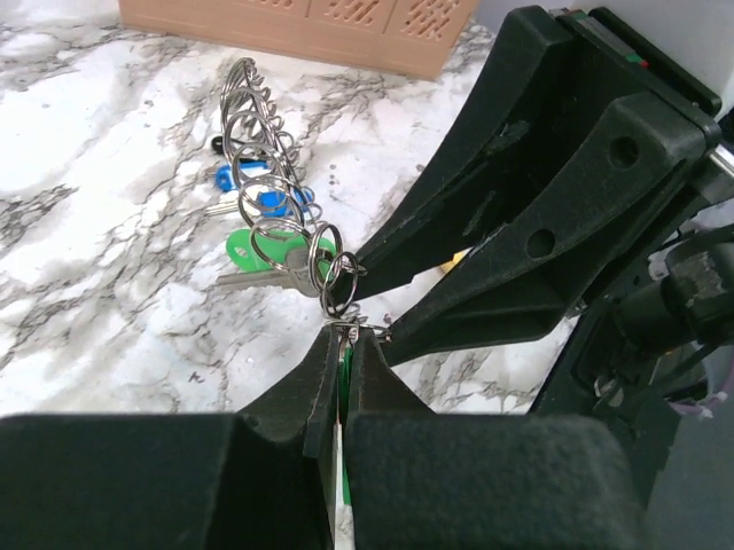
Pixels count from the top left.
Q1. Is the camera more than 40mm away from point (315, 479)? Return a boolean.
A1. True

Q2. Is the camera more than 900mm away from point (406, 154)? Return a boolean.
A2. False

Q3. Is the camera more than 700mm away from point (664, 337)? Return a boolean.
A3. False

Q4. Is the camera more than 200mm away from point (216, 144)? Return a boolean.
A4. True

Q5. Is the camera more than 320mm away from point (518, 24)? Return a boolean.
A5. False

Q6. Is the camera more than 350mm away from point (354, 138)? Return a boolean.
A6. True

